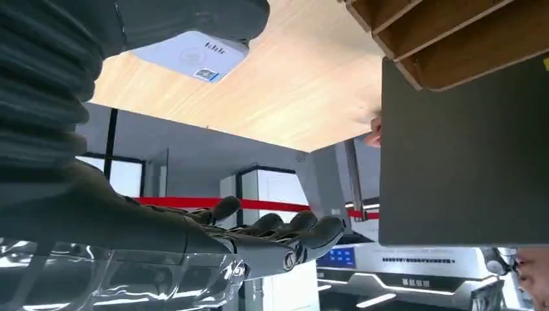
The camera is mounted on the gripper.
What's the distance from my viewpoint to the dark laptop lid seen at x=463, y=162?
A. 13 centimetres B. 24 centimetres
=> B
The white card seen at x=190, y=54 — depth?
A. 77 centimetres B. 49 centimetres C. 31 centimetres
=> C
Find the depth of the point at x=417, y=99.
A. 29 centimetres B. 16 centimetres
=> A
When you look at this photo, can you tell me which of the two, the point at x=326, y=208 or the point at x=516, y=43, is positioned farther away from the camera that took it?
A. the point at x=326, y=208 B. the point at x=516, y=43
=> A
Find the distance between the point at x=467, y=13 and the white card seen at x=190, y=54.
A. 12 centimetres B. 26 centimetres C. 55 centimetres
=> B
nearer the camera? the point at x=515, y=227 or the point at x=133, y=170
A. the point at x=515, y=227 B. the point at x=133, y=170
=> A
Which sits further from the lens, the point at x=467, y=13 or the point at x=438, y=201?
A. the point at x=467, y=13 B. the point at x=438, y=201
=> B
